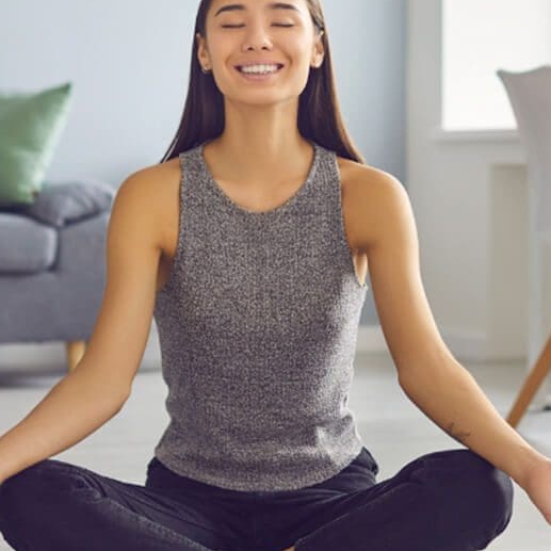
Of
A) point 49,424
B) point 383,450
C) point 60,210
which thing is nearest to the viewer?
point 49,424

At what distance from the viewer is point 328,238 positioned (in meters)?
1.97

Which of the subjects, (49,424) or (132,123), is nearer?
(49,424)

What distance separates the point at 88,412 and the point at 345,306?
0.33 m

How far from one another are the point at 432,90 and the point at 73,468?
398 centimetres

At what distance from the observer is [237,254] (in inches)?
77.0

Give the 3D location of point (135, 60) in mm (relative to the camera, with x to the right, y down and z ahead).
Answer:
(-447, -689, 5442)

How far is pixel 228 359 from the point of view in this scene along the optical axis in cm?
194

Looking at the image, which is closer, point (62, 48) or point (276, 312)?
point (276, 312)

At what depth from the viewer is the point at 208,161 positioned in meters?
2.03

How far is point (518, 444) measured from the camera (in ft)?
5.81

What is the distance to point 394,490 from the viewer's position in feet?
6.02

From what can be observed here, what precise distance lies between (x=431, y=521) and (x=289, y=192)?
1.42 feet

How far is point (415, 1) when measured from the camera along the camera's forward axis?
5738mm

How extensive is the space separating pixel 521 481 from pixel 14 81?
3.79m

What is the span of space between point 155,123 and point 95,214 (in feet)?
2.53

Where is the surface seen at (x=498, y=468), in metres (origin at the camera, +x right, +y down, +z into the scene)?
(0.23, 0.20, 1.80)

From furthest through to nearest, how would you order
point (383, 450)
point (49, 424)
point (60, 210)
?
point (60, 210) > point (383, 450) > point (49, 424)

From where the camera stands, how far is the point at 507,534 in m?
2.57

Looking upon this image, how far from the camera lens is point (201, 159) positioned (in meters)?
2.03

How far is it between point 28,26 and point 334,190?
11.4 feet

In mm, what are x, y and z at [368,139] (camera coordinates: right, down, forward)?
(313, -461, 5757)
